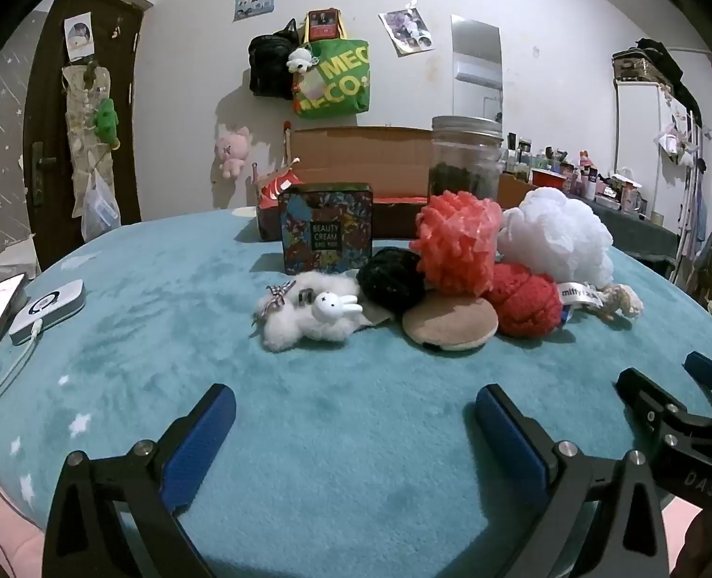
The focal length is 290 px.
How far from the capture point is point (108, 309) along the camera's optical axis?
0.554 ft

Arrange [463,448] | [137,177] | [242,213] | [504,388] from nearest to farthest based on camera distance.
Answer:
[463,448], [504,388], [242,213], [137,177]

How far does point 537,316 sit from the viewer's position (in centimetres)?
13.6

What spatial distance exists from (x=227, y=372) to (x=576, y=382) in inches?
6.87

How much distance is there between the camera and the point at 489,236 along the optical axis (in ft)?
0.44

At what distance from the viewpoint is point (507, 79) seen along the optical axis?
1.11 meters

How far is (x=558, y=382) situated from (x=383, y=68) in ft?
4.94

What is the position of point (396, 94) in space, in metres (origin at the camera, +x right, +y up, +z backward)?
(0.198, 0.953, -1.178)

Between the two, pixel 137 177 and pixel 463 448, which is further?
pixel 137 177

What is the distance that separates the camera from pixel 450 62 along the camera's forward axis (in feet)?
3.58

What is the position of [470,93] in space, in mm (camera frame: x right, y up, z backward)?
(589, 1021, -1169)

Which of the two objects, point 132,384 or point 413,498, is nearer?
point 413,498

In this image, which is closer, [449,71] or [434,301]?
[434,301]

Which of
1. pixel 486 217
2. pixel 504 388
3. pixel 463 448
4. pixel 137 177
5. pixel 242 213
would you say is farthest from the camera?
pixel 137 177

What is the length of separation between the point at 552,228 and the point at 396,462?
0.15 meters

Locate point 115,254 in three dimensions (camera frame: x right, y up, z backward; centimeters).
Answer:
(-33.1, 5.2, -29.8)

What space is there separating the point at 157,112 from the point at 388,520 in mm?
1828

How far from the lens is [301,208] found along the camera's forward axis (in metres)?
0.20

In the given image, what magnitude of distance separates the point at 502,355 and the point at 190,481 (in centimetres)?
14.9

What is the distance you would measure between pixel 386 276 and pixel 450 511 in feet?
0.38

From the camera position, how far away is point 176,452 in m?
0.06

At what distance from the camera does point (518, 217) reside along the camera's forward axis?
161 millimetres

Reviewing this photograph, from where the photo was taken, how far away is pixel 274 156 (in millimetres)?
1292
